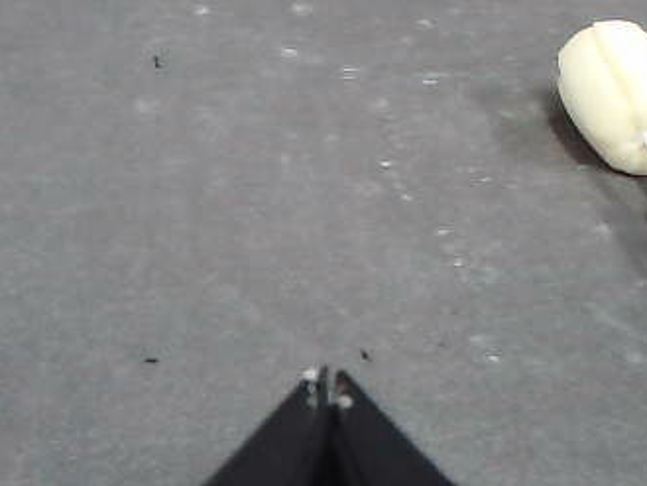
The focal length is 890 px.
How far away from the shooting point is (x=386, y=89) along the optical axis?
490mm

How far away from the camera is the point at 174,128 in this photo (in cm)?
44.2

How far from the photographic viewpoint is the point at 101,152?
42.0 centimetres

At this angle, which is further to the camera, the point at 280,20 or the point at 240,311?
the point at 280,20

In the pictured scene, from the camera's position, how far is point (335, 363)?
0.309 m

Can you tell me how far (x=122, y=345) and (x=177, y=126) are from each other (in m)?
0.162

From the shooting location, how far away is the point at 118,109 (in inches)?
18.02

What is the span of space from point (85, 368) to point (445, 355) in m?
0.123

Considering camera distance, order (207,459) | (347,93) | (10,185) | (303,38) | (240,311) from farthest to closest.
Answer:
(303,38), (347,93), (10,185), (240,311), (207,459)

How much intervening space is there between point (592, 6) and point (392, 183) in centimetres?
28.8

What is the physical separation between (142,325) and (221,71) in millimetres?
220

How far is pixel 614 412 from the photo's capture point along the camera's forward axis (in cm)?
29.4

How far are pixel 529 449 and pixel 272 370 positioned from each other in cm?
8.8

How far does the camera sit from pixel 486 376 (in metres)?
0.306

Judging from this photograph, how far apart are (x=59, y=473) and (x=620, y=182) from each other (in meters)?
0.282

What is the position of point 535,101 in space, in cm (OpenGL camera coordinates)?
(11.6, 7.8, -48.7)

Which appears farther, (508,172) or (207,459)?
(508,172)

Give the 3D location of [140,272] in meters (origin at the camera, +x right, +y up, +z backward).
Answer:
(-0.071, -0.011, -0.345)

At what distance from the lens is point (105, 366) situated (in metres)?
0.302

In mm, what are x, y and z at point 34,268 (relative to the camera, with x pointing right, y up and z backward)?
(-111, -10, -345)

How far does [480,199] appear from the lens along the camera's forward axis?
400 mm

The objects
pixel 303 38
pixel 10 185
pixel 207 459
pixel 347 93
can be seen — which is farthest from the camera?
pixel 303 38

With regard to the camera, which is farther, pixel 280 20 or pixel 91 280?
pixel 280 20
